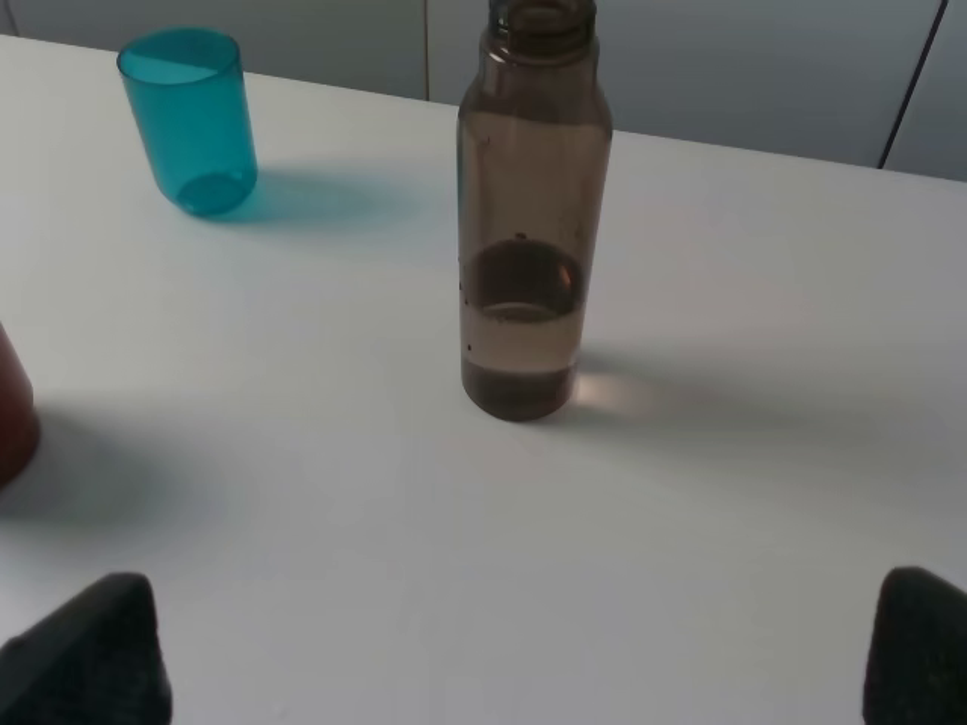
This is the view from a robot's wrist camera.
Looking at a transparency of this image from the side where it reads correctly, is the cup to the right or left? left
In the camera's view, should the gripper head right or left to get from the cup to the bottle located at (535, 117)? right
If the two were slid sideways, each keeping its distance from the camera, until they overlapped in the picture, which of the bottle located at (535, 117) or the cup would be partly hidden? the cup
